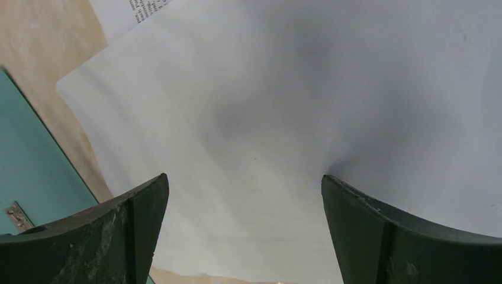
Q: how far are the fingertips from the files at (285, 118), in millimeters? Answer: Distance is 42mm.
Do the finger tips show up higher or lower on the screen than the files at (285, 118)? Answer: In the picture, the finger tips appear lower than the files at (285, 118).
